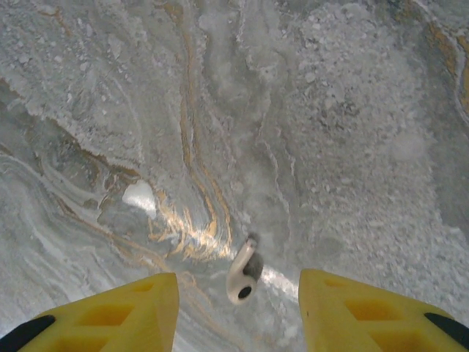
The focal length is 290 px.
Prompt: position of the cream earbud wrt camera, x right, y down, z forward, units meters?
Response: (0.003, 0.050, 0.147)

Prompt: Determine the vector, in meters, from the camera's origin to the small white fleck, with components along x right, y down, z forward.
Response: (-0.051, 0.011, 0.152)

